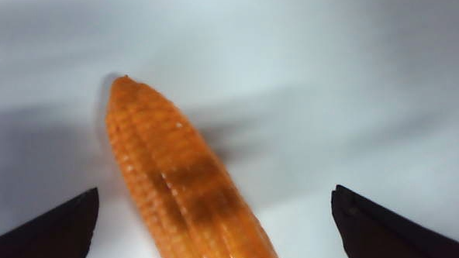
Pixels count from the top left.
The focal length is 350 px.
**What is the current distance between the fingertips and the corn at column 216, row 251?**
Approximately 2.6 cm.

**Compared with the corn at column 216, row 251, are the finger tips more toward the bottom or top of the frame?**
Top.

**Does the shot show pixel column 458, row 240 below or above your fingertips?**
Below.

